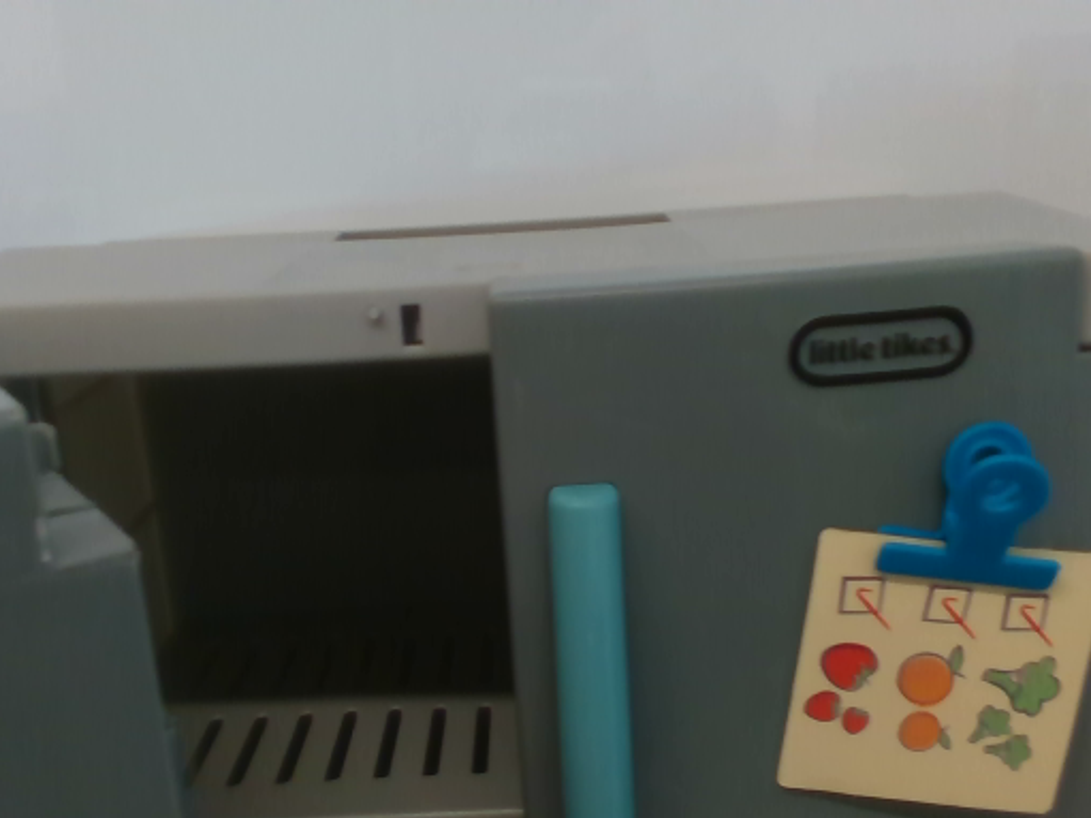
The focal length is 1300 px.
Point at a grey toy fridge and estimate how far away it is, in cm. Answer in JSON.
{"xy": [522, 300], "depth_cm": 31.7}
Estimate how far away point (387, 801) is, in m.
0.435
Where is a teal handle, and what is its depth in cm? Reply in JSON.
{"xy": [594, 748], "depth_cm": 32.8}
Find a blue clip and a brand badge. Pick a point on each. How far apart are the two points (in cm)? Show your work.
Blue clip: pixel (983, 513), depth ≈ 31.8 cm
Brand badge: pixel (882, 347), depth ≈ 31.6 cm
Gap in the image plane ≈ 4.7 cm
Depth gap = 31.8 - 31.6 = 0.2 cm
Straight-line distance = sqrt(gap in the image plane^2 + depth gap^2) = sqrt(4.7^2 + 0.2^2) = 4.7 cm
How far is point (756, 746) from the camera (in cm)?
34.6
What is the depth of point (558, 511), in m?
0.320
